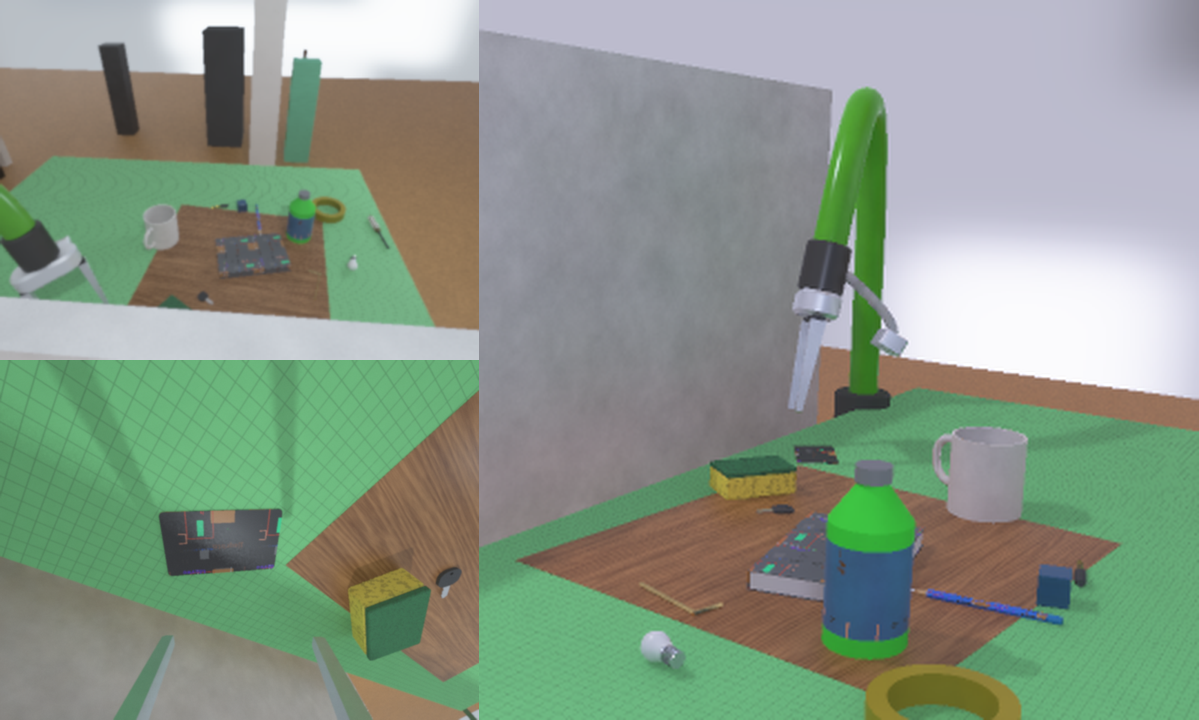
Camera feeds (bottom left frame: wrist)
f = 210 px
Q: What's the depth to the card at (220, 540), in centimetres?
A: About 15.9 cm
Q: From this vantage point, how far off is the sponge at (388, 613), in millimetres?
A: About 187 mm
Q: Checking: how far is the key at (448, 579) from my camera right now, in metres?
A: About 0.224 m
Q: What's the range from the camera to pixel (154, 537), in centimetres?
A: About 15.0 cm
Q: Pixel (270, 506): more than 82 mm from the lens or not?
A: Yes
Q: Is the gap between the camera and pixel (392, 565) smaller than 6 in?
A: No
